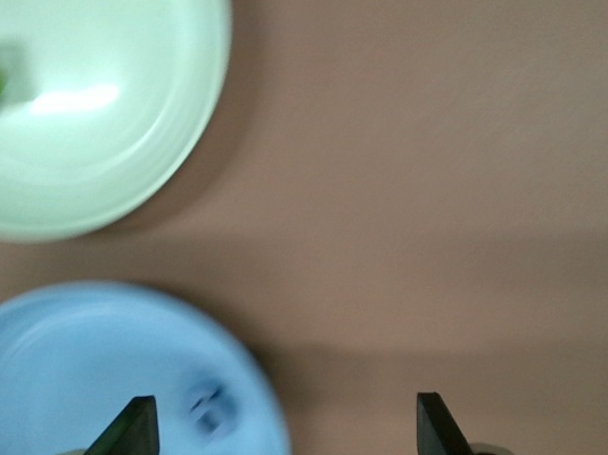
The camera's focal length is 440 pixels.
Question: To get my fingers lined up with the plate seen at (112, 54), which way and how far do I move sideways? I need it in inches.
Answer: 3.8 inches to the left to line up with the plate seen at (112, 54).

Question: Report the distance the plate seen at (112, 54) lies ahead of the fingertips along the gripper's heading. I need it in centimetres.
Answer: Approx. 8.5 centimetres.

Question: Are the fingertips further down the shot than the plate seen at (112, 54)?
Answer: Yes.

